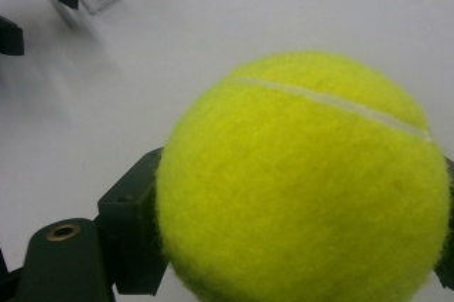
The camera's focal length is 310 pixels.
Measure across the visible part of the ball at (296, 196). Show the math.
True span ≈ 6.3 cm
Opposite edges: (157, 196), (450, 196)
Apparent span = 450 − 157 = 293 px
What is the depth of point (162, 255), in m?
0.085
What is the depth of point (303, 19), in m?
0.233
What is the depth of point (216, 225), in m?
0.059
